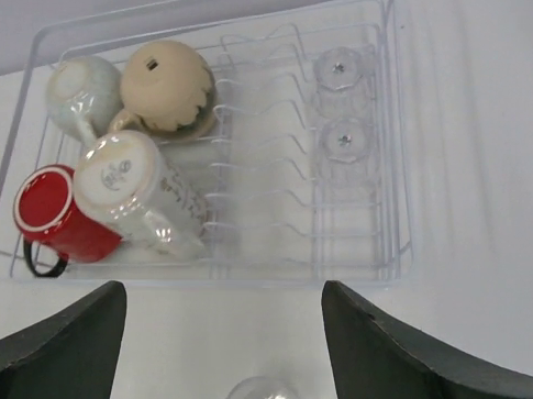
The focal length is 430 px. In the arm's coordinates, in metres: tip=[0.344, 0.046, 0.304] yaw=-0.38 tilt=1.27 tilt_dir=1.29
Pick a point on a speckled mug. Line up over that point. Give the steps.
Speckled mug: pixel (84, 99)
Going straight down, the gripper lands at: (314, 363)
Gap right in the image ≈ -0.215 m
Gap up in the image ≈ 0.266 m
Image right, in the arm's axes = (cos(yaw), sin(yaw)) = (cos(-0.38), sin(-0.38)) = (0.929, -0.371)
Image up, in the arm's axes = (-sin(yaw), cos(yaw)) = (0.371, 0.929)
Move = gap right * image right + gap up * image up = -0.215 * (0.929, -0.371) + 0.266 * (0.371, 0.929) = (-0.101, 0.327) m
Goal = tip + move = (0.344, 0.046) + (-0.101, 0.327) = (0.243, 0.373) m
Length of the move = sqrt((-0.101)^2 + 0.327^2) = 0.342 m
Already lined up (within 0.02 m)? 0.342 >= 0.02, so no
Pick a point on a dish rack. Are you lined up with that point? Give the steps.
Dish rack: pixel (281, 226)
Going straight down, the gripper lands at: (314, 363)
Gap right in the image ≈ -0.025 m
Gap up in the image ≈ 0.140 m
Image right, in the arm's axes = (cos(yaw), sin(yaw)) = (cos(-0.38), sin(-0.38)) = (0.929, -0.371)
Image up, in the arm's axes = (-sin(yaw), cos(yaw)) = (0.371, 0.929)
Move = gap right * image right + gap up * image up = -0.025 * (0.929, -0.371) + 0.140 * (0.371, 0.929) = (0.029, 0.139) m
Goal = tip + move = (0.344, 0.046) + (0.029, 0.139) = (0.373, 0.185) m
Length of the move = sqrt(0.029^2 + 0.139^2) = 0.142 m
Lined up (within 0.02 m)? 0.142 >= 0.02, so no
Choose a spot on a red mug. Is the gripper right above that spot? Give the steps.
Red mug: pixel (50, 220)
Going straight down, the gripper lands at: (314, 363)
Gap right in the image ≈ -0.234 m
Gap up in the image ≈ 0.128 m
Image right, in the arm's axes = (cos(yaw), sin(yaw)) = (cos(-0.38), sin(-0.38)) = (0.929, -0.371)
Image up, in the arm's axes = (-sin(yaw), cos(yaw)) = (0.371, 0.929)
Move = gap right * image right + gap up * image up = -0.234 * (0.929, -0.371) + 0.128 * (0.371, 0.929) = (-0.170, 0.206) m
Goal = tip + move = (0.344, 0.046) + (-0.170, 0.206) = (0.174, 0.252) m
Length of the move = sqrt((-0.170)^2 + 0.206^2) = 0.267 m
Lined up (within 0.02 m)? 0.267 >= 0.02, so no
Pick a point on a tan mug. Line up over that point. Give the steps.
Tan mug: pixel (169, 93)
Going straight down, the gripper lands at: (314, 363)
Gap right in the image ≈ -0.114 m
Gap up in the image ≈ 0.250 m
Image right, in the arm's axes = (cos(yaw), sin(yaw)) = (cos(-0.38), sin(-0.38)) = (0.929, -0.371)
Image up, in the arm's axes = (-sin(yaw), cos(yaw)) = (0.371, 0.929)
Move = gap right * image right + gap up * image up = -0.114 * (0.929, -0.371) + 0.250 * (0.371, 0.929) = (-0.013, 0.275) m
Goal = tip + move = (0.344, 0.046) + (-0.013, 0.275) = (0.331, 0.321) m
Length of the move = sqrt((-0.013)^2 + 0.275^2) = 0.275 m
Already lined up (within 0.02 m)? 0.275 >= 0.02, so no
